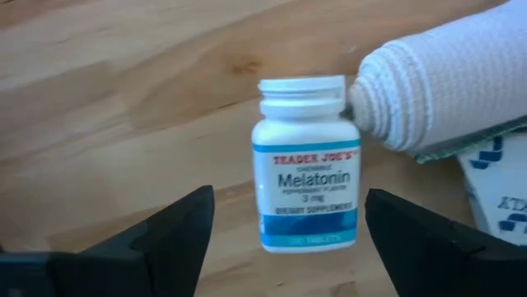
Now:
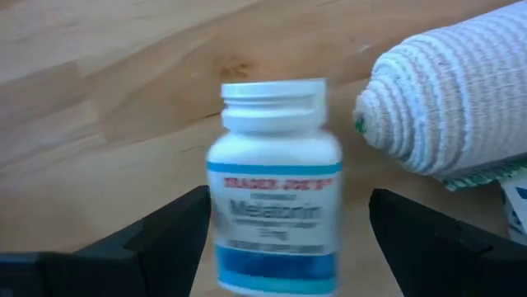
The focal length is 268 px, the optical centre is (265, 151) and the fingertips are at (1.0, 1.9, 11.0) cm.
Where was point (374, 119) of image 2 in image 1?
[361, 107]
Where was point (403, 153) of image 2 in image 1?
[383, 134]
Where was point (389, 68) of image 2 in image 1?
[372, 67]
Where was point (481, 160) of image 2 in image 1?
[440, 138]
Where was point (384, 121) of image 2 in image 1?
[369, 109]
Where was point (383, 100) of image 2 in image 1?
[367, 92]
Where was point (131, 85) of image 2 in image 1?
[155, 81]
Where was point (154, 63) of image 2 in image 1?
[175, 62]
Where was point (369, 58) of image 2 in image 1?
[356, 58]
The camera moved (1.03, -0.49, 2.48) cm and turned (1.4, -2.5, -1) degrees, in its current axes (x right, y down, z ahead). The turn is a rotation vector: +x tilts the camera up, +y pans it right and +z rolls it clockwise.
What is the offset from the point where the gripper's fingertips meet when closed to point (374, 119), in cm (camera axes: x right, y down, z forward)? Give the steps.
In image 1: (361, 107)
Lens distortion: small
Corrected for the turn = (361, 107) rotated by (-1.4, 2.5, 1) degrees = (375, 115)
Parallax in y = 115 - 119 = -4 px, too small to triangulate
Depth: about 9.2 cm
Right of the camera = (x - centre x) * depth / focal length = (374 - 265) * 9.2 / 268 = 3.7 cm
Down from the camera = (y - centre y) * depth / focal length = (119 - 151) * 9.2 / 268 = -1.1 cm
Offset = (right, down, depth) - fingertips = (3.7, -1.1, 9.2) - (1.0, 1.9, 11.0) = (2.7, -3.0, -1.8) cm
Between the fingers? no
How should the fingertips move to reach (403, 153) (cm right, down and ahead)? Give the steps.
In image 1: (383, 134)
Lens distortion: small
Corrected for the turn = (383, 134) rotated by (-1.4, 2.5, 1) degrees = (397, 142)
Parallax in y = 142 - 153 = -11 px
Pixels from centre = 142 - 151 = -9 px
Depth = (focal length * move down - pixels from centre * move ahead) / parallax = (268 * (-0.49) - (-9) * 2.48) / (-11) = (-131.32 - (-22.32)) / (-11) = -109 / (-11) = 9.9 cm
Right of the camera = (x - centre x) * depth / focal length = (403 - 265) * 9.9 / 268 = 5.1 cm
Down from the camera = (y - centre y) * depth / focal length = (153 - 151) * 9.9 / 268 = 0.1 cm
Offset = (right, down, depth) - fingertips = (5.1, 0.1, 9.9) - (1.0, 1.9, 11.0) = (4.1, -1.8, -1.1) cm
Between the fingers? no
